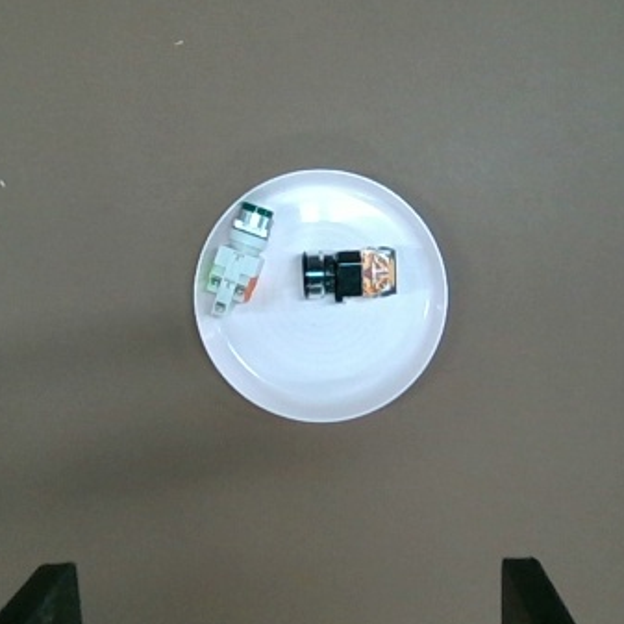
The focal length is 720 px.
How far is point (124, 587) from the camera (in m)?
0.56
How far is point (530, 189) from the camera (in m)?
0.53
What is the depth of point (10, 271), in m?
0.54
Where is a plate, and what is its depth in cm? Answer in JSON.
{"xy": [306, 358], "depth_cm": 54.2}
